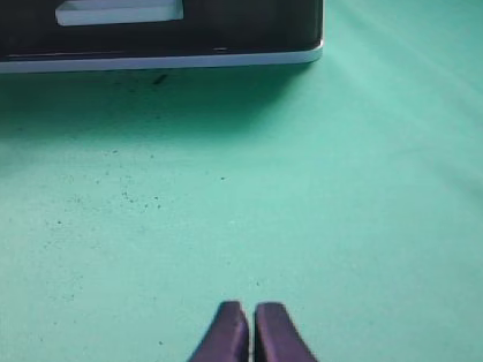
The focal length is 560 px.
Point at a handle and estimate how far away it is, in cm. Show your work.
Location: (142, 8)
Edge pixels: (55, 14), (182, 7)
Size in pixels = √((182 − 55)² + (14 − 7)²) = 127 px
Real size ≈ 9.9 cm
Depth = focal length × real size ÷ size in pixels = 560 × 9.9 ÷ 127 = 43.7 cm
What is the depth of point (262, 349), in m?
0.094
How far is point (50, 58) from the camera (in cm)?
49.7
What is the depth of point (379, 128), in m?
0.395
